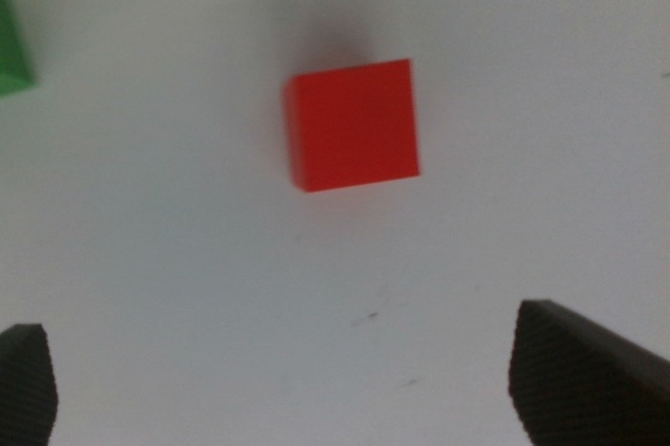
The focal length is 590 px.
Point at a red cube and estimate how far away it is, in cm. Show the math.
Position in the image: (354, 123)
Opposite edges: (344, 68), (360, 185)
Apparent span = sqrt((360 - 344)^2 + (185 - 68)^2) = 118 px
Actual span ≈ 4.9 cm
Depth = focal length * actual span / apparent span = 590 * 4.9 / 118 = 24.5 cm
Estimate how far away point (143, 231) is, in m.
0.290
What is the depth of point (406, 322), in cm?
30.2
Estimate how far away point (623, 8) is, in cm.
28.5
